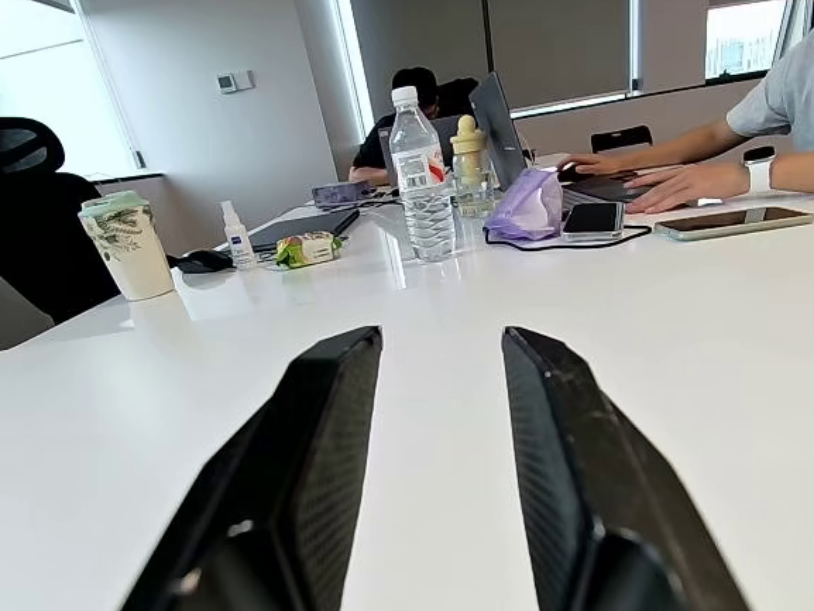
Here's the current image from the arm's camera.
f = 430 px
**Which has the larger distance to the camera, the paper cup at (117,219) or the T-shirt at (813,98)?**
the T-shirt

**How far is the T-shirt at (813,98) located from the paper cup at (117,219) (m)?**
1.175 m

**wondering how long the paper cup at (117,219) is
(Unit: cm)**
15.7 cm

